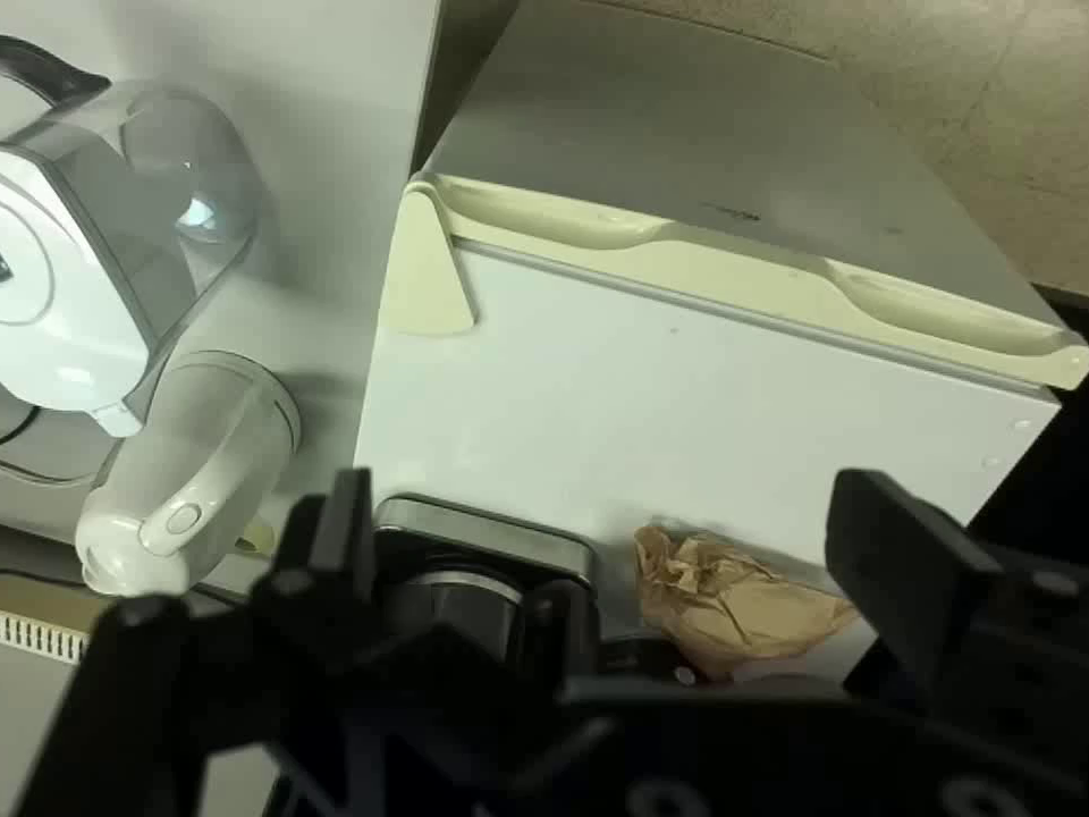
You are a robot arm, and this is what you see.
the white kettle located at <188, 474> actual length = 25 centimeters
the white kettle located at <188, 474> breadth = 14 centimeters
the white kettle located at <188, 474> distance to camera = 72 centimeters
